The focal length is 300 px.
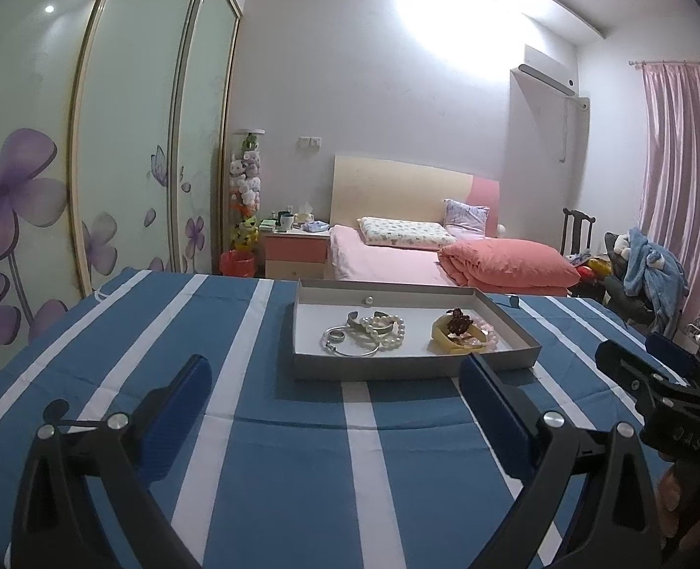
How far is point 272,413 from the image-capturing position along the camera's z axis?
25.3 cm

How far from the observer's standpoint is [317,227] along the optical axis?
2101 millimetres

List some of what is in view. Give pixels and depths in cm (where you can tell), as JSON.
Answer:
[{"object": "ring", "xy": [338, 338]}, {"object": "flowered wardrobe", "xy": [44, 175]}, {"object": "nightstand", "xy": [295, 246], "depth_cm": 203.1}, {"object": "shallow grey tray", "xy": [386, 370], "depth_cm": 30.8}, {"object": "pink bed", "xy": [410, 258], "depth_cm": 177.0}, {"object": "pink bead bracelet", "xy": [488, 332]}]

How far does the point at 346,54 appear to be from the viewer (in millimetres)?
1843

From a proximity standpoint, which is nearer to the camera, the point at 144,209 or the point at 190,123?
the point at 144,209

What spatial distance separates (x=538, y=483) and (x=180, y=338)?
0.39 m

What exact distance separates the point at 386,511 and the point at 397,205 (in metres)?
2.27

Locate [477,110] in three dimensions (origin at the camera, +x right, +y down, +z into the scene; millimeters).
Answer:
(1126, -1489, 2110)

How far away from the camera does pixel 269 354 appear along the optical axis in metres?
0.34

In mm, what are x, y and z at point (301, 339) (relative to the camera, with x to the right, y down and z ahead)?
(-61, 70, 370)

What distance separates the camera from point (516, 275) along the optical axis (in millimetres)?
1260

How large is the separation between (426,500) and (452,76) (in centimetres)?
275.3

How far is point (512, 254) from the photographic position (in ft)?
4.33

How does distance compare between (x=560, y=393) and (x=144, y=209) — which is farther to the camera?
(x=144, y=209)

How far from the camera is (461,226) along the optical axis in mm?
2252

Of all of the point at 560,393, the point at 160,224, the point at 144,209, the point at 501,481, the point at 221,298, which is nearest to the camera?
the point at 501,481

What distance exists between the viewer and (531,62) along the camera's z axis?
1.81m

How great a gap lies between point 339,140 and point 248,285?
1.95m
